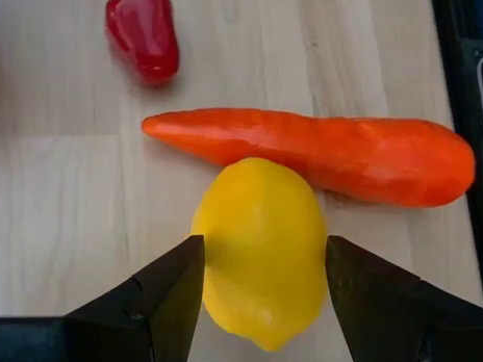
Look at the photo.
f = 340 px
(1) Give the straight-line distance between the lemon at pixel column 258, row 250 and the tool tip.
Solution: Around 0.004 m.
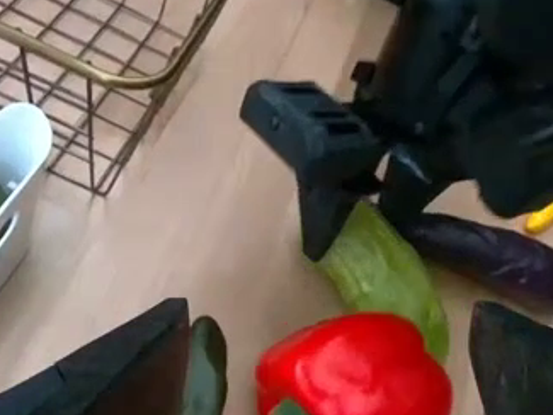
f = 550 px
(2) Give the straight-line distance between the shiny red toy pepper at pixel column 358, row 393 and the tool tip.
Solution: Around 0.136 m.
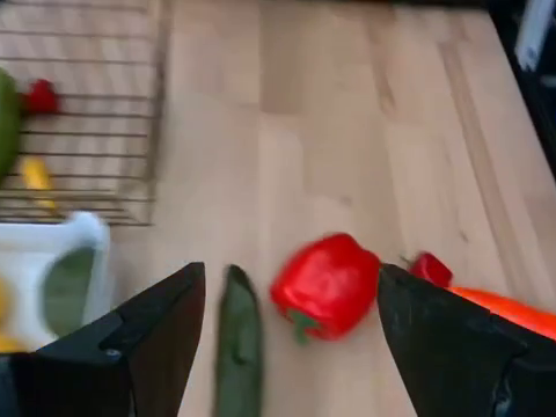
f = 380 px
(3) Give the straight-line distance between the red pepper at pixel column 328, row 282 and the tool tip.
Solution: Around 0.171 m.
